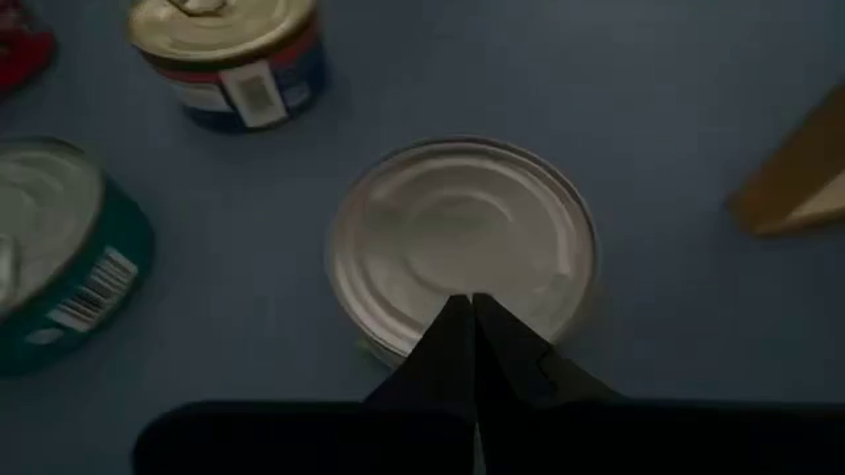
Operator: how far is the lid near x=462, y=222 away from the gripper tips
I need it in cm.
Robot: 3.6 cm
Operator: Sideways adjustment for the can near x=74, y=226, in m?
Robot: Left by 0.133 m
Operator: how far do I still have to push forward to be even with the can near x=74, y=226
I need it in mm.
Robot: 43 mm
